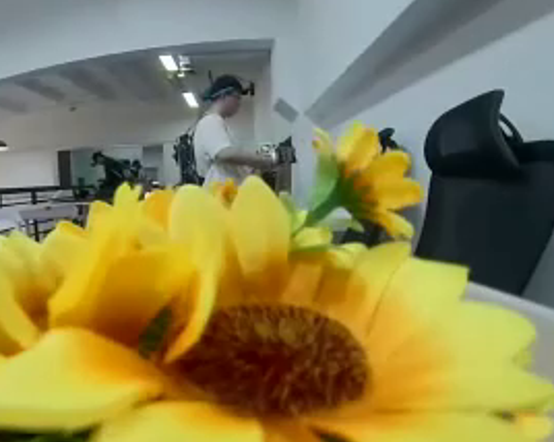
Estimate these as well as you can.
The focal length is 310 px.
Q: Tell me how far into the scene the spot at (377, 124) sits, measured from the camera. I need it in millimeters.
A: 1542 millimeters
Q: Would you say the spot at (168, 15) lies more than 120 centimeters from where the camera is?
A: yes
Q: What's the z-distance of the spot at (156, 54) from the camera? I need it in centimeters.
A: 237.4 centimeters
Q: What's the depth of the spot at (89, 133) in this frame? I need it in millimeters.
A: 3804 millimeters
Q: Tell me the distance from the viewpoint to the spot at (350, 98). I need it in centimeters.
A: 182.3 centimeters
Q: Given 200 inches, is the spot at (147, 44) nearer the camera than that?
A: yes
